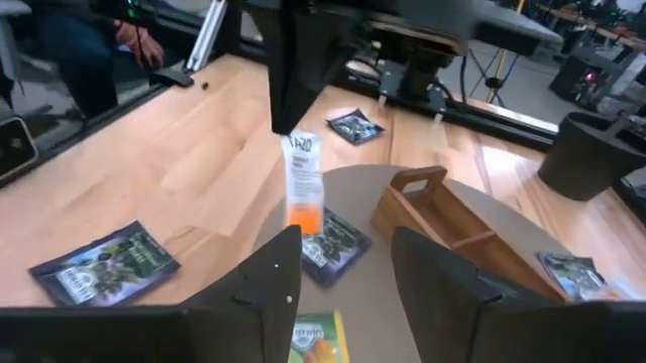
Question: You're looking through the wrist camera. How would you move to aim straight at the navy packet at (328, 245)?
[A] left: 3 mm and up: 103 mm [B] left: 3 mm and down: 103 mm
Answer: B

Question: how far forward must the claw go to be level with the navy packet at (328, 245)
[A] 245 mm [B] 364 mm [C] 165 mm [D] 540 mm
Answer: C

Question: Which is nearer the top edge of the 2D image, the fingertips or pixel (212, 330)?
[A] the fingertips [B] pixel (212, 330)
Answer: A

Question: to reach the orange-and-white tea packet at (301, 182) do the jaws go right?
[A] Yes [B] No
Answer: B

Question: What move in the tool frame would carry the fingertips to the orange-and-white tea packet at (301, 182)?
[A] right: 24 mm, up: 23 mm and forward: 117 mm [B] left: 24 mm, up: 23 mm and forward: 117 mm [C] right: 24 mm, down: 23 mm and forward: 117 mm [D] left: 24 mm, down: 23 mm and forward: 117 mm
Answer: D

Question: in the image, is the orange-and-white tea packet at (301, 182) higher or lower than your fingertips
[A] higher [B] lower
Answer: A

